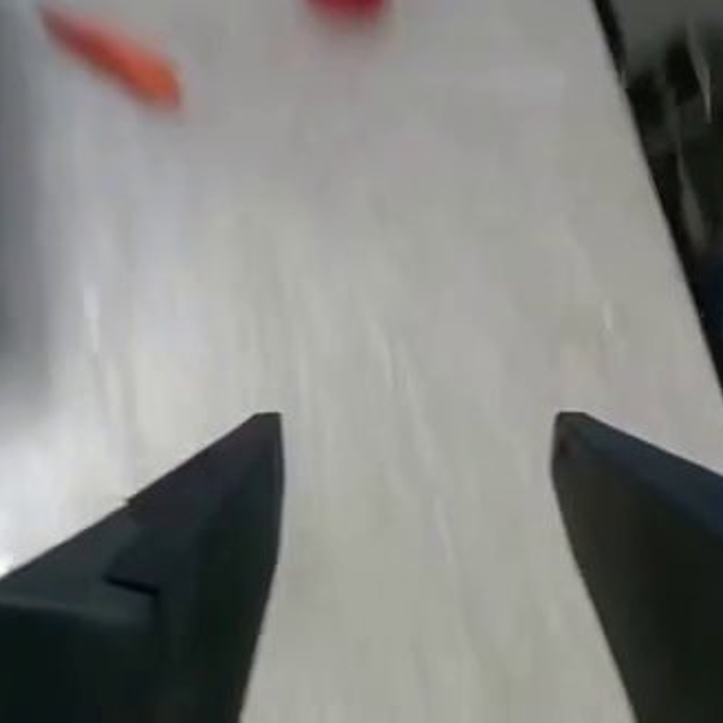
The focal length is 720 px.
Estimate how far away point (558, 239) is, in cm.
31.2
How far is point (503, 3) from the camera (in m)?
0.340
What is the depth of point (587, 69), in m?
0.344
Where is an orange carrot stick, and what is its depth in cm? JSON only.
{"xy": [120, 58], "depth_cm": 26.8}
